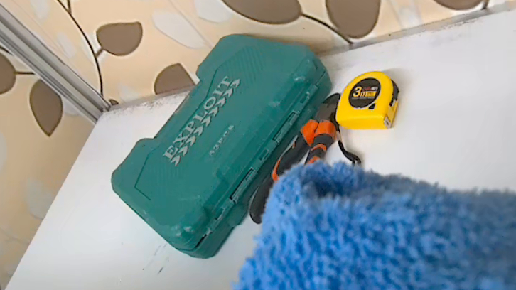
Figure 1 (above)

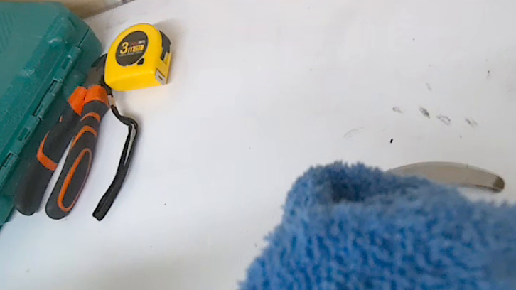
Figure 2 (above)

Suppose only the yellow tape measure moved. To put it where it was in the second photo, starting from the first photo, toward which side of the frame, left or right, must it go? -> Left
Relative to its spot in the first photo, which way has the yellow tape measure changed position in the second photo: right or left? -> Left
